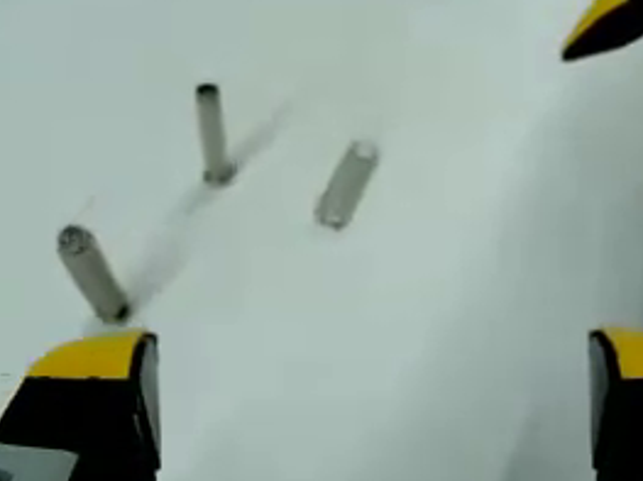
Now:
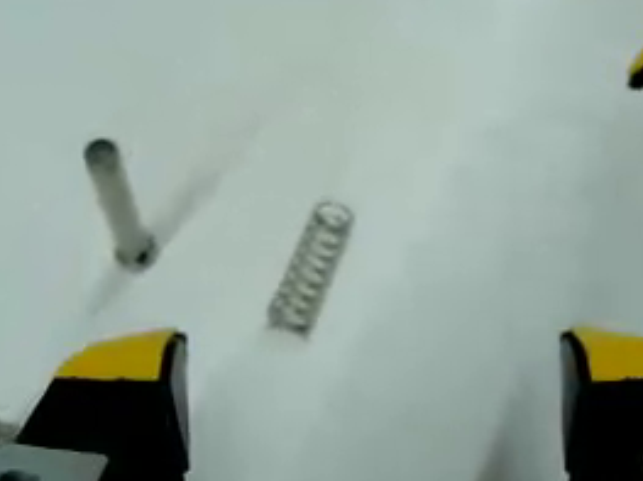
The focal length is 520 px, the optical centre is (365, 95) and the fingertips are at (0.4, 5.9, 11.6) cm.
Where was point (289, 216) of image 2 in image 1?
[332, 150]
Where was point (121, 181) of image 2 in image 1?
[217, 116]
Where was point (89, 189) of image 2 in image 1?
[193, 121]
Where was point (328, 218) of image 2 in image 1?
[360, 152]
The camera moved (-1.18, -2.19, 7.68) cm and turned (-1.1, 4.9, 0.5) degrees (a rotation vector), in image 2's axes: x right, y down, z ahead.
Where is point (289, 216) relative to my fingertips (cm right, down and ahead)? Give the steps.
In image 1: (332, 150)
Lens distortion: small
Corrected for the turn = (332, 150) rotated by (1.1, -4.9, -0.5) degrees = (288, 141)
Disparity in y = 141 - 216 = -75 px
Pixels from centre = 141 - 95 = 46 px
Depth = (focal length * move down - pixels from centre * move ahead) / disparity = (520 * (-2.19) - 46 * 7.68) / (-75) = (-1138.8 - 353.28) / (-75) = -1492.08 / (-75) = 19.9 cm
Right of the camera = (x - centre x) * depth / focal length = (289 - 365) * 19.9 / 520 = -2.9 cm
Down from the camera = (y - centre y) * depth / focal length = (216 - 95) * 19.9 / 520 = 4.6 cm
Offset = (right, down, depth) - fingertips = (-2.9, 4.6, 19.9) - (0.4, 5.9, 11.6) = (-3.3, -1.3, 8.3) cm
Between the fingers? no
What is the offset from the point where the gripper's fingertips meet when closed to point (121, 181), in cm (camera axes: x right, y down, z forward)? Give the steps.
In image 1: (217, 116)
Lens distortion: too large to triangulate
Depth: about 14.5 cm
Right of the camera: about -7.5 cm
Down from the camera: about 2.6 cm
Offset = (right, down, depth) - fingertips = (-7.5, 2.6, 14.5) - (0.4, 5.9, 11.6) = (-7.9, -3.3, 2.9) cm
Between the fingers? no
